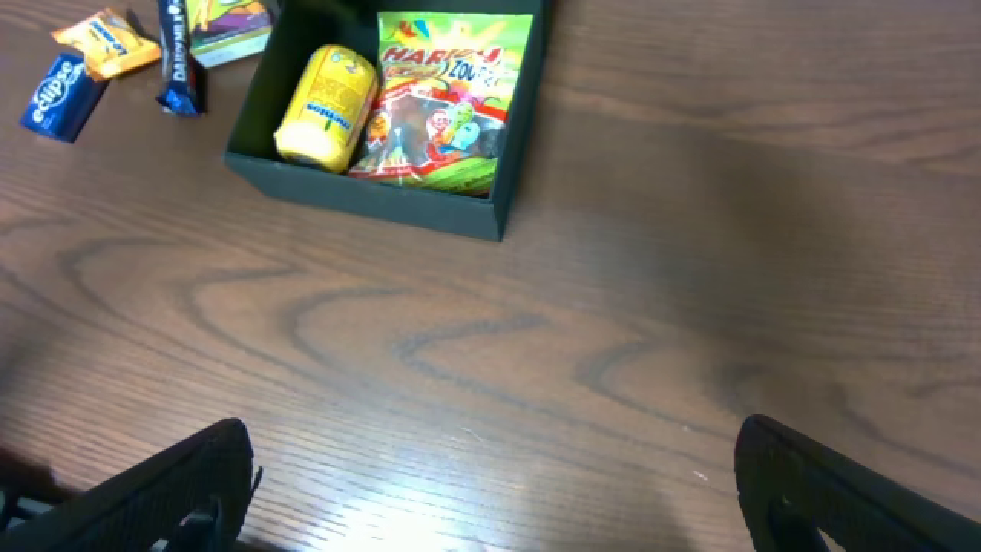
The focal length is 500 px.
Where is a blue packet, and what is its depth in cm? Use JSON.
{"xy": [66, 97], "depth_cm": 43.6}
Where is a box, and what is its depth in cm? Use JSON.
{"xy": [410, 204], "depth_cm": 35.6}
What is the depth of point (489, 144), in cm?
38.6
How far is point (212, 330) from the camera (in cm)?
39.4
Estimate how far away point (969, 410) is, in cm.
33.9
